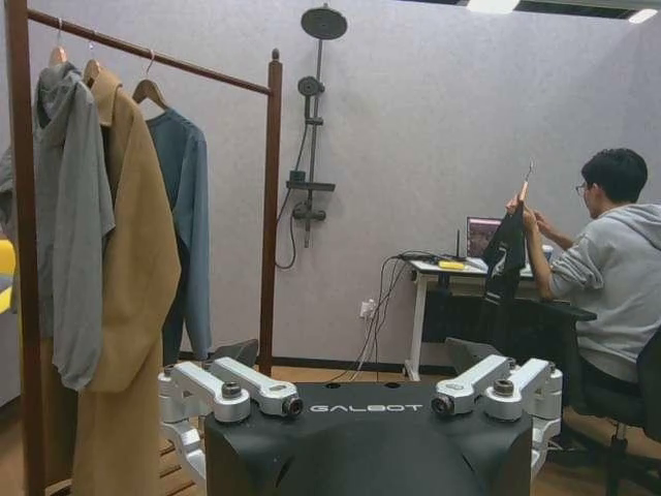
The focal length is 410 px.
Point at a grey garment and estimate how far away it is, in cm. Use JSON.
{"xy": [72, 217], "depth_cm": 89.2}
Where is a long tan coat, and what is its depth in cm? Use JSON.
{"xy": [129, 269], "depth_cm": 91.6}
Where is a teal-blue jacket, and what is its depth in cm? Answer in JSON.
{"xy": [187, 221], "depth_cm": 107.3}
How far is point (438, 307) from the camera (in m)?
2.30
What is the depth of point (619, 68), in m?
2.37
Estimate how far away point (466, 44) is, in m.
2.33
